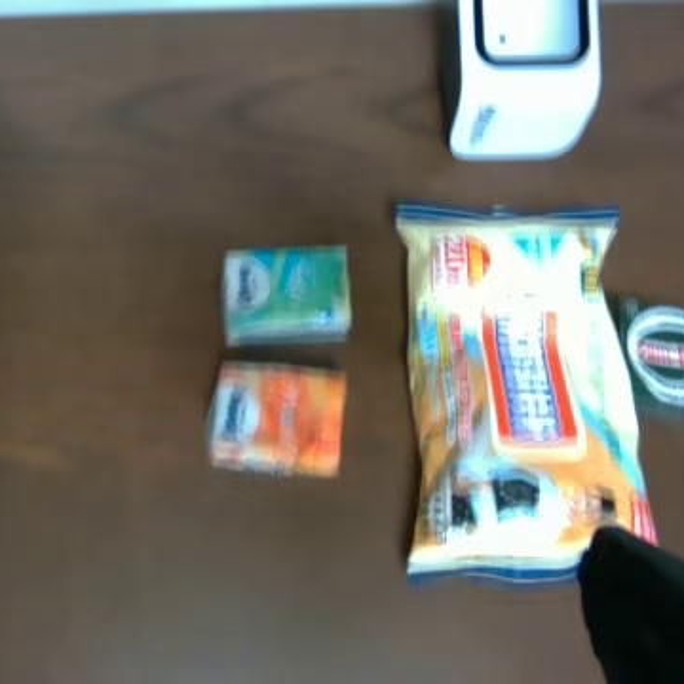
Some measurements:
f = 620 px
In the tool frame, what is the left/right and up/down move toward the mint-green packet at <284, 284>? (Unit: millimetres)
right by 5 millimetres, down by 57 millimetres

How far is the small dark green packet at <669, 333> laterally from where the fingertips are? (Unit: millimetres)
right by 232 millimetres

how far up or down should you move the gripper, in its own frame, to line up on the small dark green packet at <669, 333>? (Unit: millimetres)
down by 81 millimetres

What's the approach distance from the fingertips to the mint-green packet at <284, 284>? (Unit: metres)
approximately 0.271 metres

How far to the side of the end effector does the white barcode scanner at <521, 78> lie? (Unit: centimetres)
right by 15.0 centimetres

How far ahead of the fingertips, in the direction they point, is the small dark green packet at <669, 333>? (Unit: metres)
approximately 0.256 metres

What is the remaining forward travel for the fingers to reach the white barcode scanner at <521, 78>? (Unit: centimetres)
approximately 33.7 centimetres

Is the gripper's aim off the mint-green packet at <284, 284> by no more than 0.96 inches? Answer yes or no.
no

